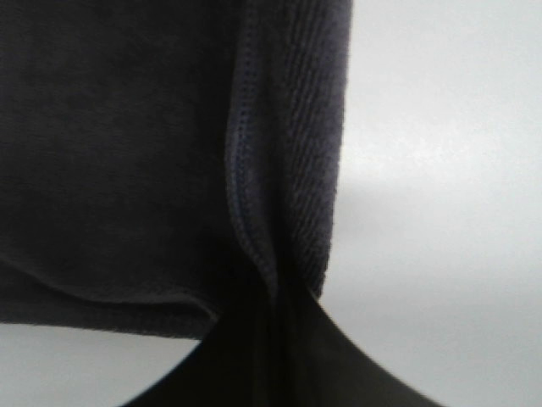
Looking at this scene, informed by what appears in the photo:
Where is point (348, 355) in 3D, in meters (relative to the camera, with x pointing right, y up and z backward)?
(0.014, -0.030, -0.074)

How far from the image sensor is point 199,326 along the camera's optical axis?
148mm

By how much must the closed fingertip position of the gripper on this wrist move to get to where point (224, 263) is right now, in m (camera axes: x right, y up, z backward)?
(-0.015, 0.005, -0.021)

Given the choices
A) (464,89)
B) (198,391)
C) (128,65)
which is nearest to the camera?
(198,391)

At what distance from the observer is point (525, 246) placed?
17.6 cm

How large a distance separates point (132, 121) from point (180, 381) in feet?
0.313

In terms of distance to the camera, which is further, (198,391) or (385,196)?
(385,196)

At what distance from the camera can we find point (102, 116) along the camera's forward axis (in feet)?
0.453

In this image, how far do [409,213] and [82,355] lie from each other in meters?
0.138

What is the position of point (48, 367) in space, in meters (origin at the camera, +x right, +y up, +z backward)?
(-0.084, -0.069, -0.160)

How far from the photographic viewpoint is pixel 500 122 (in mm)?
162

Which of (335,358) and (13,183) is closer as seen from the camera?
(335,358)

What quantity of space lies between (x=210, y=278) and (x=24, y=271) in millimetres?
64

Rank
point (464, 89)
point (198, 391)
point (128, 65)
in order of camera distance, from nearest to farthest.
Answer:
1. point (198, 391)
2. point (128, 65)
3. point (464, 89)

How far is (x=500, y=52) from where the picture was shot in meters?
0.156

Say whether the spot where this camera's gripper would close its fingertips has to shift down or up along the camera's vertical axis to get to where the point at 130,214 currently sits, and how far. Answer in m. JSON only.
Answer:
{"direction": "up", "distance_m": 0.021}

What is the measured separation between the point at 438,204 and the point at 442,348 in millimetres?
65

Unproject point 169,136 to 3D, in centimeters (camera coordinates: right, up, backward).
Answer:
(-3.3, 1.6, -14.1)

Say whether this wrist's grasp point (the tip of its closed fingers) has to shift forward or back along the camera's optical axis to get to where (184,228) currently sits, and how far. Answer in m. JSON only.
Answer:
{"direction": "forward", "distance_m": 0.023}

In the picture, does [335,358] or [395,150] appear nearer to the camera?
[335,358]

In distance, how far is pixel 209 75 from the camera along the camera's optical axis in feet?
0.448

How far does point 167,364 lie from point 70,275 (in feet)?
0.177

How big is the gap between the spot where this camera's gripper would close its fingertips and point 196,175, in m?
0.048

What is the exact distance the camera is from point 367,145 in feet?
0.516

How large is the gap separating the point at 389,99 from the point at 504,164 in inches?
2.16

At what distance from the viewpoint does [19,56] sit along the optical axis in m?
0.132

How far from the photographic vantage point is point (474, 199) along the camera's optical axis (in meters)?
0.168
